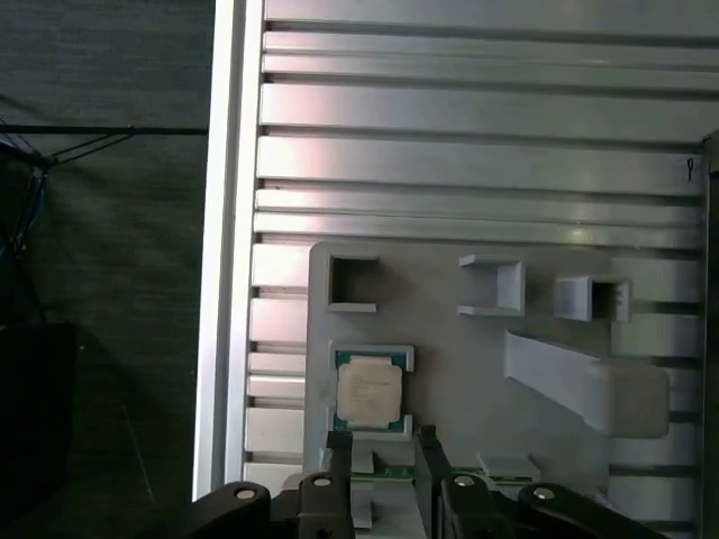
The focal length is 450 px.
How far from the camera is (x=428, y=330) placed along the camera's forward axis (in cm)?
31.7

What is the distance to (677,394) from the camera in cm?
32.2

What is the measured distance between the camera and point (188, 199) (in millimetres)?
1196

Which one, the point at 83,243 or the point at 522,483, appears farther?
the point at 83,243

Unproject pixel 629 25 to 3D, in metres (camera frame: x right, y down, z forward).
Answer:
(0.204, -0.187, 0.331)

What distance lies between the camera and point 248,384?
0.325 metres

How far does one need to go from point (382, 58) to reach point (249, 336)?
0.228 metres

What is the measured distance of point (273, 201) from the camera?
328mm

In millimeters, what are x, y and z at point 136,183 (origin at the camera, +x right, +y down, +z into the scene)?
(-598, -245, 1200)

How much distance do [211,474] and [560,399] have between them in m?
0.243

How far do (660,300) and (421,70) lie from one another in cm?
24.5

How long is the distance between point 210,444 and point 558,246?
292 mm

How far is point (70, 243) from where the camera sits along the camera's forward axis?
1.189m

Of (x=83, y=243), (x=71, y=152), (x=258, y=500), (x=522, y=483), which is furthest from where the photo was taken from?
(x=83, y=243)

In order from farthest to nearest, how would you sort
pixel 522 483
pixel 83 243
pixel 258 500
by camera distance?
pixel 83 243, pixel 522 483, pixel 258 500

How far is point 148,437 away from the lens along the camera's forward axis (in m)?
1.161

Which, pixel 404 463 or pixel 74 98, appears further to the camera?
pixel 74 98

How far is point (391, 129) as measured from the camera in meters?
0.329

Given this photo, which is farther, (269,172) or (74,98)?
(74,98)

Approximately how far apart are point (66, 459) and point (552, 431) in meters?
1.292

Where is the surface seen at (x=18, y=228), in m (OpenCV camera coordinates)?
(-0.877, -0.118, 1.141)

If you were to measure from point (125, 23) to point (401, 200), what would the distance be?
1.297 m

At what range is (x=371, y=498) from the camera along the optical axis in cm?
31.2
